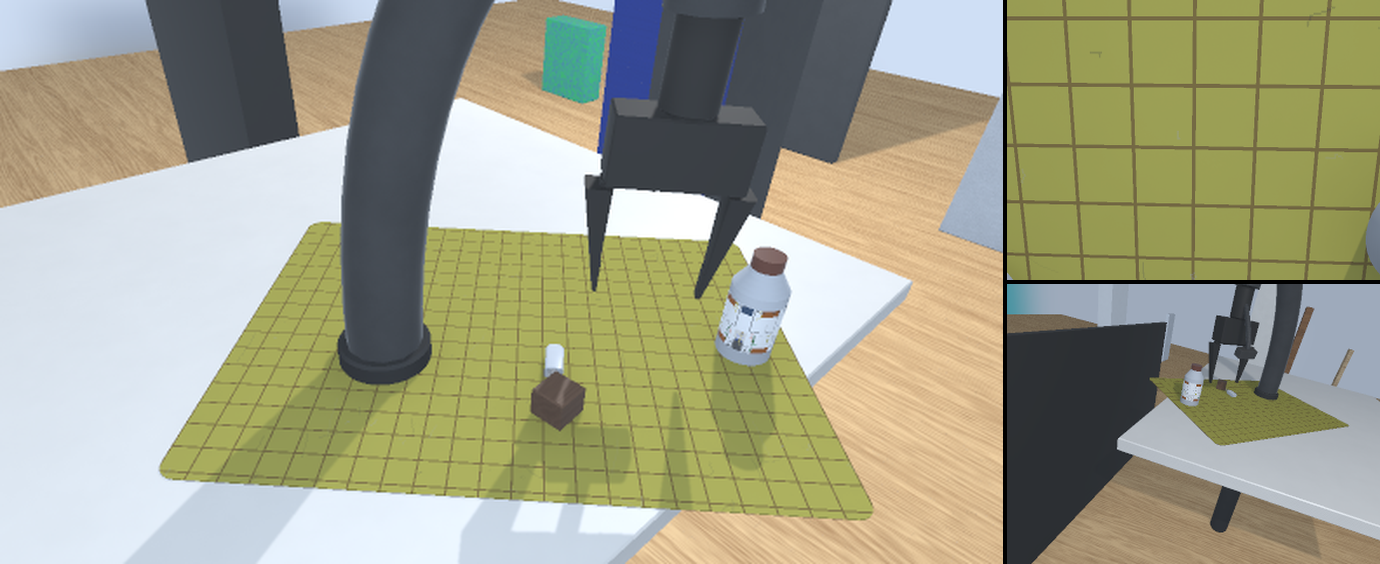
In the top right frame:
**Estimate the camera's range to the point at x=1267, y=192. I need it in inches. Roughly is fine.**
6 in

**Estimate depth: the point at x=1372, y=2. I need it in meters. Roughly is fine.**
0.15 m

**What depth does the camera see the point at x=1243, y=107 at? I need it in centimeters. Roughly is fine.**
16 cm

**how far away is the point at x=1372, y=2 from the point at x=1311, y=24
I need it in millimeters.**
23 mm

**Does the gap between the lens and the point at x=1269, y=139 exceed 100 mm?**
yes

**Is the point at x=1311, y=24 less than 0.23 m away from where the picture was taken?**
yes

